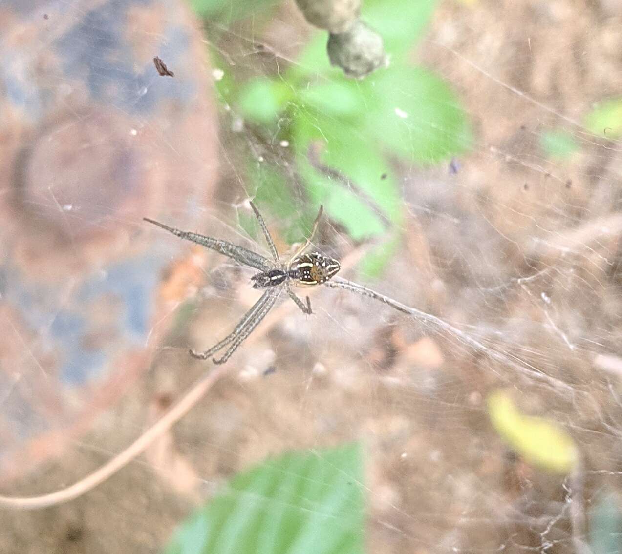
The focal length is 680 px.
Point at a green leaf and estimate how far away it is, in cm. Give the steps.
Location: (351, 166)
Opposite edges: (302, 114), (384, 231)
Size in pixels = √((384 − 302)² + (231 − 114)²) = 143 px
Actual size ≈ 2.3 cm
Depth = focal length × actual size ÷ size in pixels = 680 × 2.3 ÷ 143 = 10.9 cm
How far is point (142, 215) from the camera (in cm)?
11.7
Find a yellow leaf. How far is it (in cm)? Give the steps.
Location: (532, 435)
Opposite edges: (487, 401), (573, 466)
Size in pixels = √((573 − 487)² + (466 − 401)²) = 108 px
Actual size ≈ 1.8 cm
Depth = focal length × actual size ÷ size in pixels = 680 × 1.8 ÷ 108 = 11.3 cm
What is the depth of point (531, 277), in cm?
11.2
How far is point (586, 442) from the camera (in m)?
0.111
